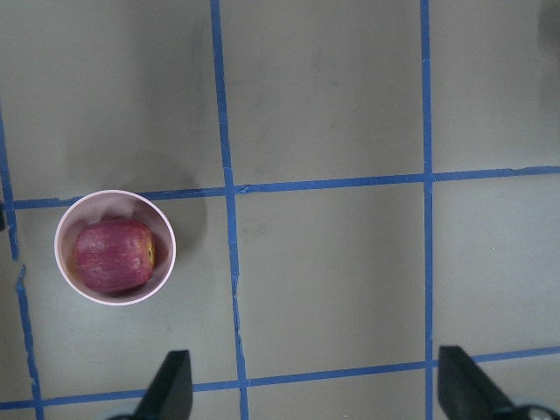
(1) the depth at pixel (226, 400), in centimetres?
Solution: Approx. 50.1 cm
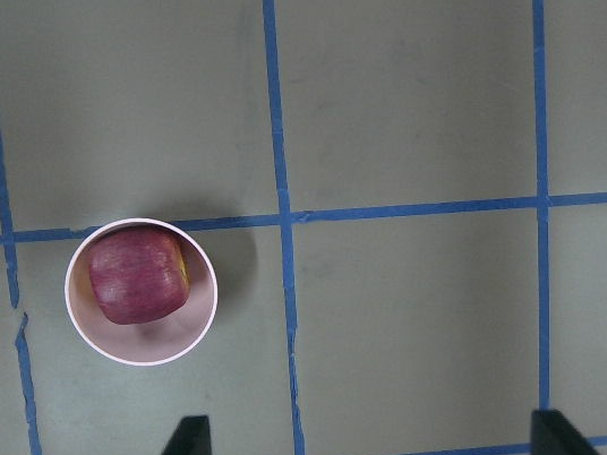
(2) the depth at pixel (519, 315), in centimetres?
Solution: Approx. 48.1 cm
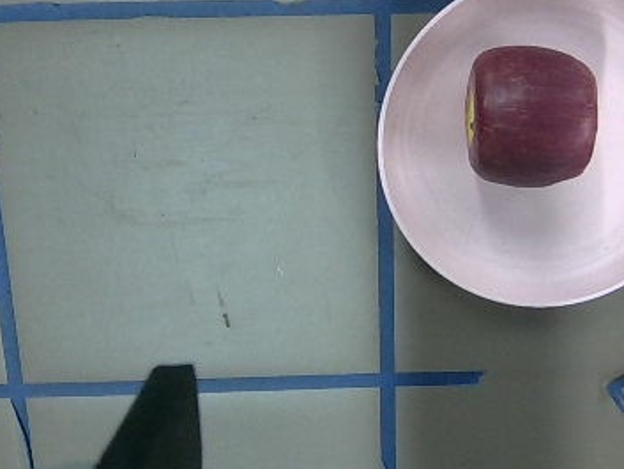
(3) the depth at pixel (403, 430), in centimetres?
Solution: Approx. 55.0 cm
